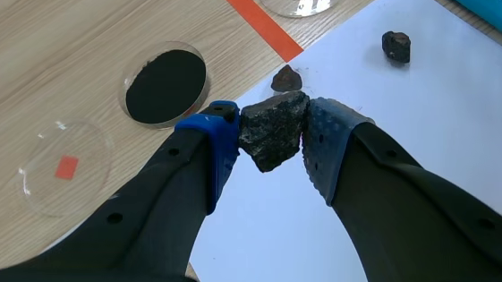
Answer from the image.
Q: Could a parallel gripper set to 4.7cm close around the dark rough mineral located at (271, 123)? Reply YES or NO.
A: YES
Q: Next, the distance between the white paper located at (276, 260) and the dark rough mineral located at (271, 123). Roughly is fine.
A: Approx. 15cm
